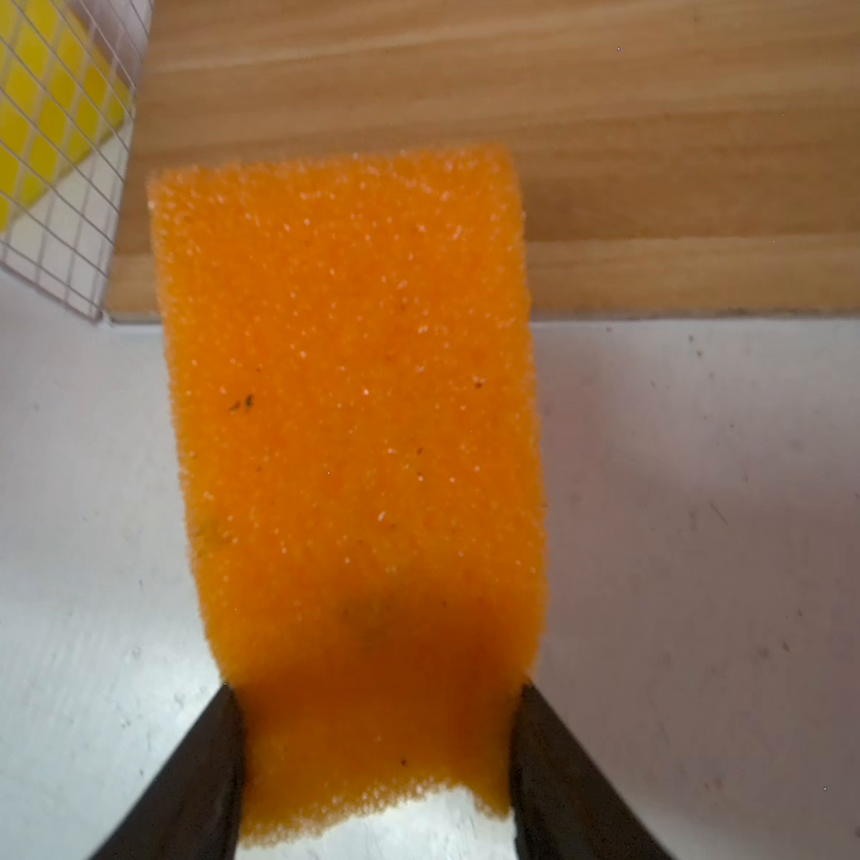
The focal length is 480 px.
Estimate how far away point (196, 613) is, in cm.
16.7
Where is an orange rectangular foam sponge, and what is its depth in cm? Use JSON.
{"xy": [345, 297], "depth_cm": 8.6}
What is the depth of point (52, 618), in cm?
17.6
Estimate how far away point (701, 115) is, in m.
0.154
